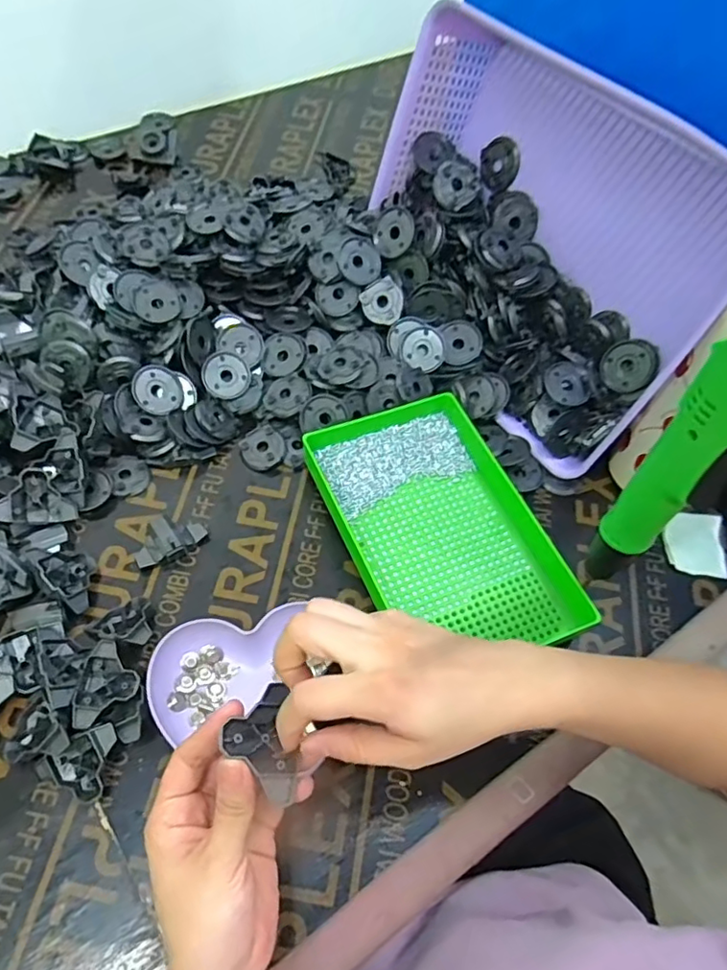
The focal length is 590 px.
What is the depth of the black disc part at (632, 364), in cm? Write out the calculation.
Edge pixels: (598, 367), (659, 367)
Real size ~ 5.6 cm
Size in the image = 659 - 598 = 61 px
Depth = focal length * real size / size in the image = 590 * 5.6 / 61 = 54.2 cm
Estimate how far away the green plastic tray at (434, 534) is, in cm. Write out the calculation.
Edge pixels: (389, 409), (547, 645)
Real size ~ 24.3 cm
Size in the image = sqrt((547 - 389)**2 + (645 - 409)**2) = 284 px
Depth = focal length * real size / size in the image = 590 * 24.3 / 284 = 50.5 cm
